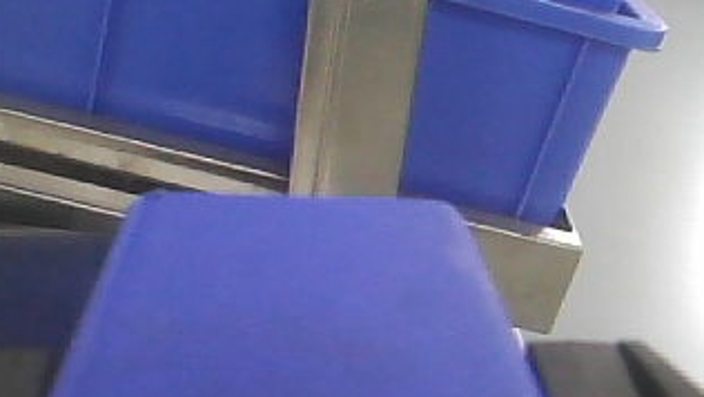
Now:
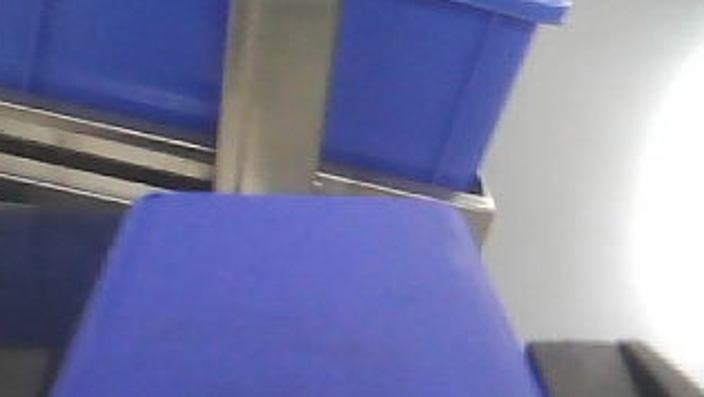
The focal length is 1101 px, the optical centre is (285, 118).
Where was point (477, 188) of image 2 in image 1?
[564, 223]
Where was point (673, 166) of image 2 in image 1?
out of view
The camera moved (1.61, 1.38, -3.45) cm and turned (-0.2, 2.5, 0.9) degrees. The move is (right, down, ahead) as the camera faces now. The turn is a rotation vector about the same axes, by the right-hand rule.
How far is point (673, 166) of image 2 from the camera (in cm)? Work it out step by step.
Same point in image 1: out of view, so can't triangulate
Estimated depth ≈ 272.4 cm
